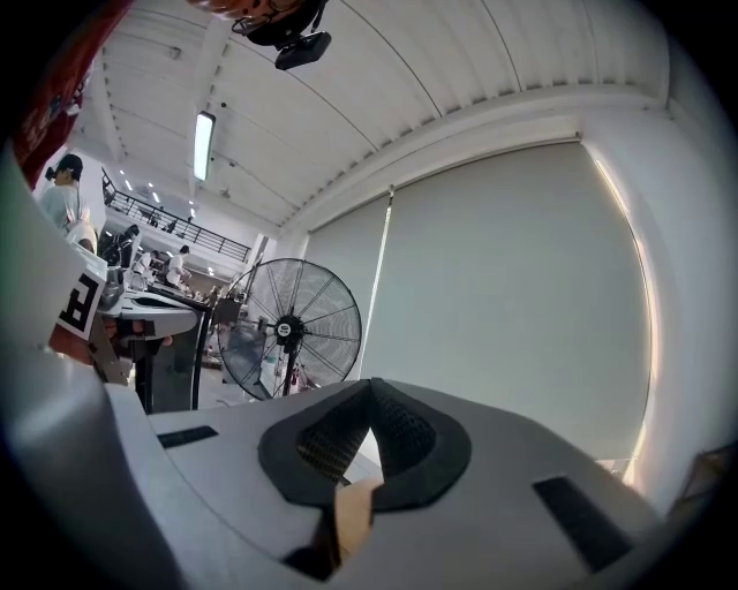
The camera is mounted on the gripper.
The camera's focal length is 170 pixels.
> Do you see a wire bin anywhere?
No
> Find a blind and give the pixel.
520,301
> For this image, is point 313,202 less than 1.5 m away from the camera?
No
